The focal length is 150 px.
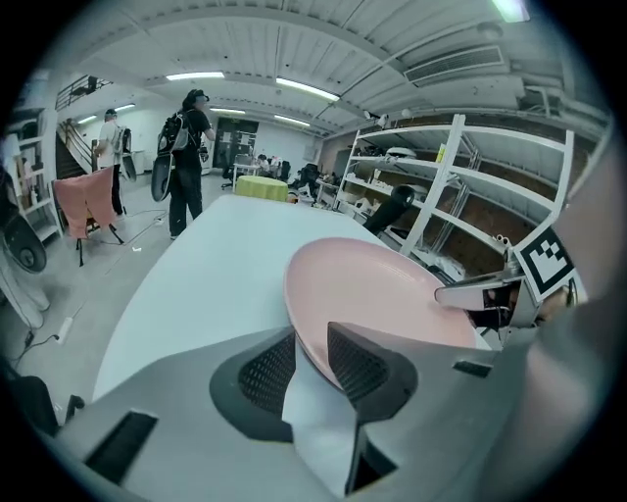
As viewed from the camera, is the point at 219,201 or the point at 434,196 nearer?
the point at 219,201

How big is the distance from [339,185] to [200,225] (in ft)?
14.249

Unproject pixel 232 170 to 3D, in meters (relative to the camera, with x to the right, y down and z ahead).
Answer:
(-2.414, -2.384, 3.762)

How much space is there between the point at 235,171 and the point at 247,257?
4149 millimetres

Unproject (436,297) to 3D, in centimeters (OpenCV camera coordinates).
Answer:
(18.6, 7.2, 18.2)

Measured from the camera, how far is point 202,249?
0.792 feet

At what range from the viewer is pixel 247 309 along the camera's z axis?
0.175 meters

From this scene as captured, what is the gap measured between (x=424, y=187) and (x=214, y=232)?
252.2 centimetres

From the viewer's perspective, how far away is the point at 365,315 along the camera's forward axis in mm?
201

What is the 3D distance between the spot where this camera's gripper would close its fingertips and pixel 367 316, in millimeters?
122

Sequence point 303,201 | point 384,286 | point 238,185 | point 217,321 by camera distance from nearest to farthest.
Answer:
point 217,321 → point 384,286 → point 238,185 → point 303,201

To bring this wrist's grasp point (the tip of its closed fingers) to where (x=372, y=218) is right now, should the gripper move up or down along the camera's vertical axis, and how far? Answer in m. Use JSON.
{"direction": "up", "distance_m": 0.358}

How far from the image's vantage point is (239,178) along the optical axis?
1.525 m

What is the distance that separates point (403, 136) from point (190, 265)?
101.82 inches

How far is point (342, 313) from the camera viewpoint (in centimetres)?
19.3

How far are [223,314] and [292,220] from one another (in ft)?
1.237

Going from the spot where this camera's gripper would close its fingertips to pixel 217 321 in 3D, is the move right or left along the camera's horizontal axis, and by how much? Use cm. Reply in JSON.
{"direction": "left", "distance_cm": 12.2}

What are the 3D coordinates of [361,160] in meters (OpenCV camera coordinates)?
(0.854, -1.604, 2.333)

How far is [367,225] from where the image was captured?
1.405 m

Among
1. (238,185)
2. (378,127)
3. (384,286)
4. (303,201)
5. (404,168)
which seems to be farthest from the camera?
(378,127)

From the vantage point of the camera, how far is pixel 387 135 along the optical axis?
178.2 centimetres

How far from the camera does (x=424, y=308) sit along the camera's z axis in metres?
0.208

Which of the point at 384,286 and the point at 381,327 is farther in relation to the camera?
the point at 384,286

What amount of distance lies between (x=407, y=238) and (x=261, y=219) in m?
1.502

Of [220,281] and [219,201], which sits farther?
[219,201]

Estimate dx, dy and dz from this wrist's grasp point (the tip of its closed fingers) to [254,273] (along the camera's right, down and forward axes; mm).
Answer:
(-107, -16, 123)

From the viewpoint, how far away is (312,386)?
0.379 ft
